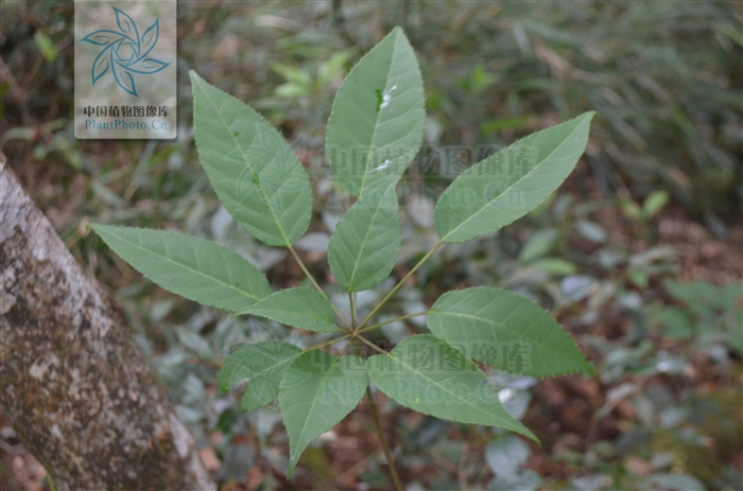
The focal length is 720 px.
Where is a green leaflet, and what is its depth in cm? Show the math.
Pixel: (188, 266)
Endpoints: (90, 226), (266, 294)
Size in the image = √((266 - 90)² + (294 - 226)²) = 189 px
Real size ≈ 9.5 cm
Depth = focal length × real size / size in the image = 720 × 9.5 / 189 = 36.2 cm
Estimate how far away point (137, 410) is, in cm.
41.4
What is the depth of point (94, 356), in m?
0.399
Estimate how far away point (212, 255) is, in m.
0.371
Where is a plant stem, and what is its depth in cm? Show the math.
Pixel: (401, 282)
Endpoints: (358, 328), (443, 240)
Size in the image = √((443 - 358)² + (328 - 240)²) = 122 px
Real size ≈ 6.5 cm
Depth = focal length × real size / size in the image = 720 × 6.5 / 122 = 38.4 cm
